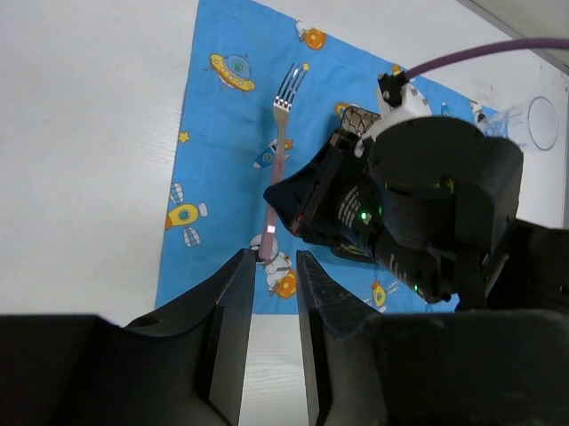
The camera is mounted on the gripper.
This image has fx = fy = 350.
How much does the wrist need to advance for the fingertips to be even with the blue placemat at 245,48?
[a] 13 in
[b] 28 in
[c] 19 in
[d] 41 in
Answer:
a
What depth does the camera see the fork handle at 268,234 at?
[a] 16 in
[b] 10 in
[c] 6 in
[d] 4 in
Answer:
a
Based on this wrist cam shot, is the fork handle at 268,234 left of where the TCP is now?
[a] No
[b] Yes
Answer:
b
